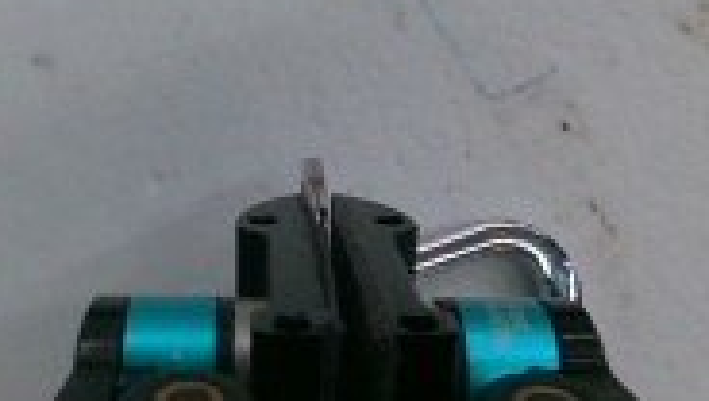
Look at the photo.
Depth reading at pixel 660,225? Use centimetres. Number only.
14.0

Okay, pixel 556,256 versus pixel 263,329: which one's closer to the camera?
pixel 263,329

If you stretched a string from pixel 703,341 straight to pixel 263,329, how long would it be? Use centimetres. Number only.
8.5

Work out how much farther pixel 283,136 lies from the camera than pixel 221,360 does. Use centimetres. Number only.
5.3

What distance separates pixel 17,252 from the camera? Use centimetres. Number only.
12.3

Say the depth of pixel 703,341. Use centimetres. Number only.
13.6

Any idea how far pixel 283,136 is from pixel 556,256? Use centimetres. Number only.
4.6

